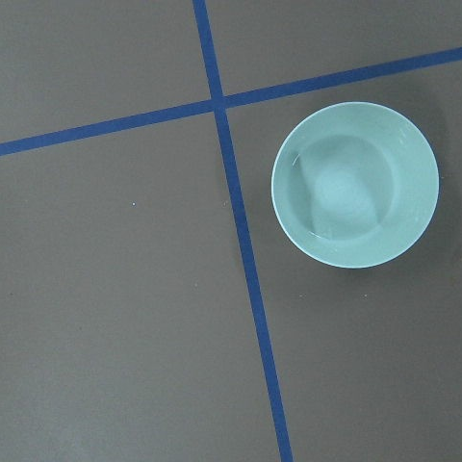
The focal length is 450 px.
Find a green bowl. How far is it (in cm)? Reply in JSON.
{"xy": [353, 186], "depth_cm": 36.4}
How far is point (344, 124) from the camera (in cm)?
34.9
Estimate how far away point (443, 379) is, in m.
0.38
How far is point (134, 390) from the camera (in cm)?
38.7
